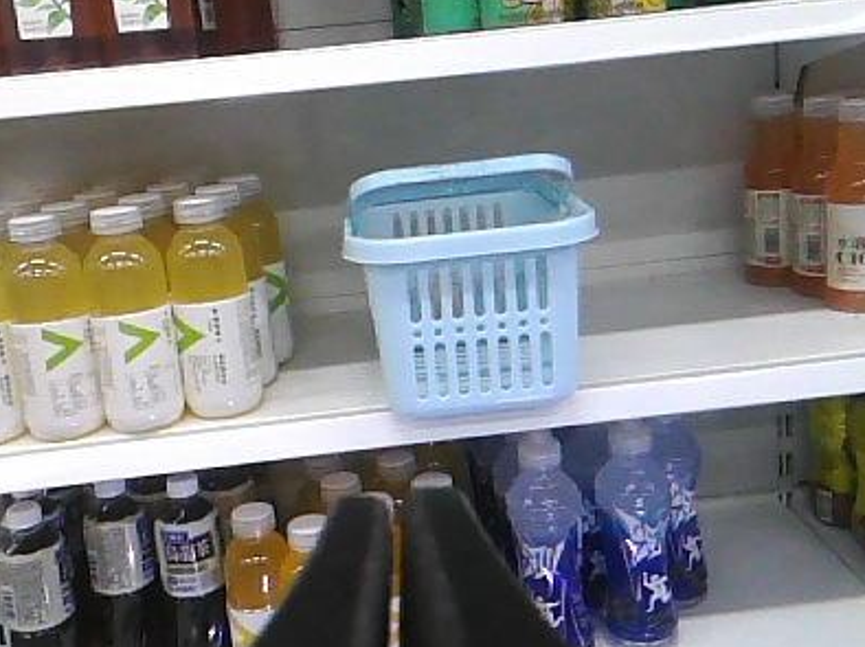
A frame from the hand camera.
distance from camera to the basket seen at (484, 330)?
Approx. 0.830 meters
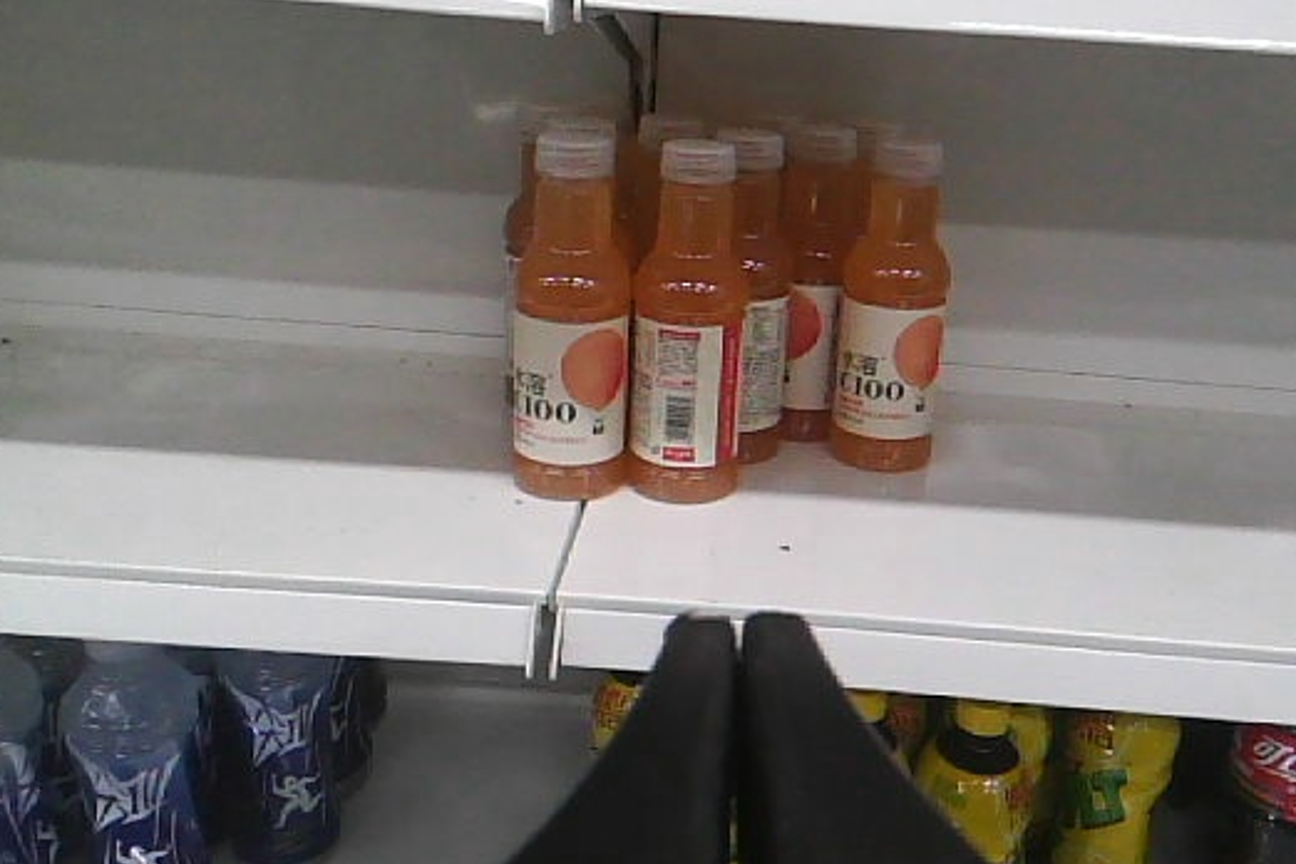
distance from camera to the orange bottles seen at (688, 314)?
Approx. 0.644 meters
